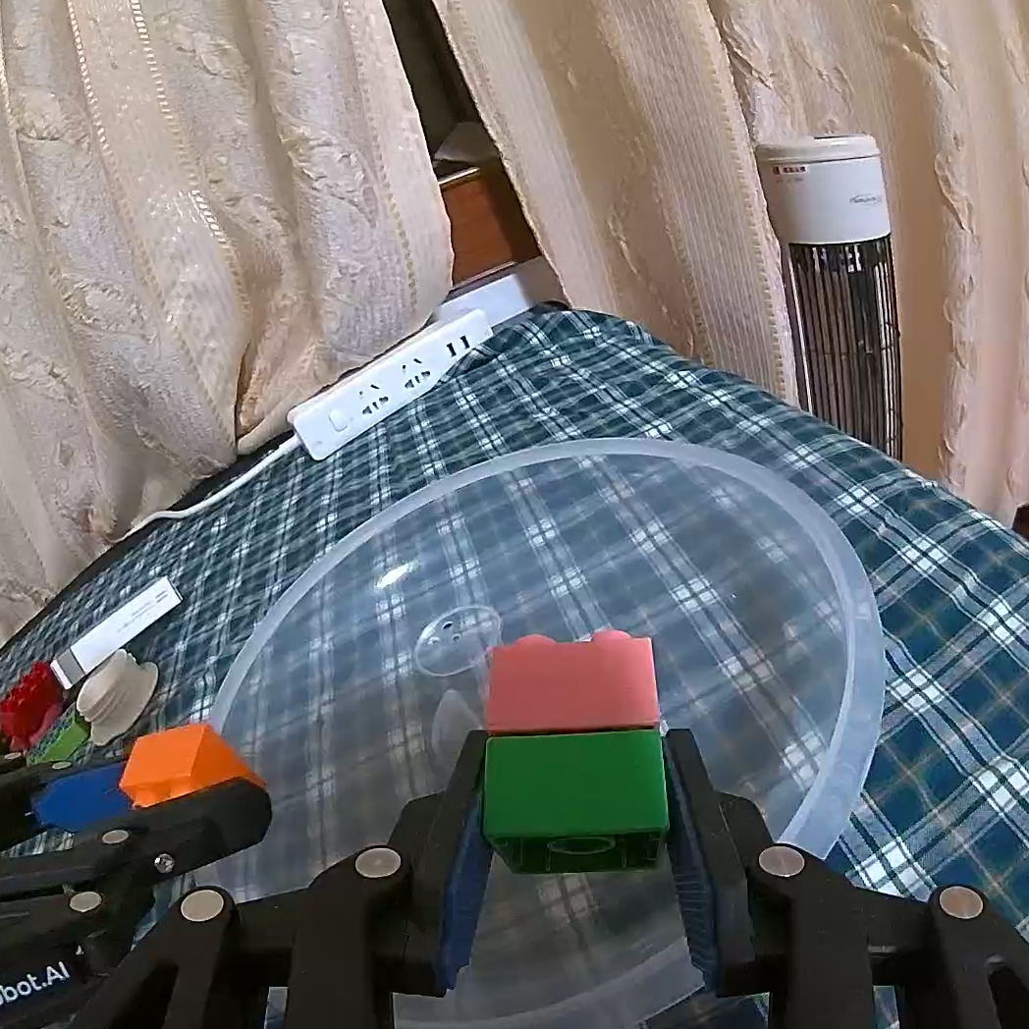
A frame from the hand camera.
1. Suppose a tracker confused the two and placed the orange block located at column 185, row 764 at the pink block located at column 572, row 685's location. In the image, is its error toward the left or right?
right
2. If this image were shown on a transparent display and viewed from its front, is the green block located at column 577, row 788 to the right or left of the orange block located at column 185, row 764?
right
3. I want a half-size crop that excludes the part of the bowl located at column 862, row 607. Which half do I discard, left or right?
right
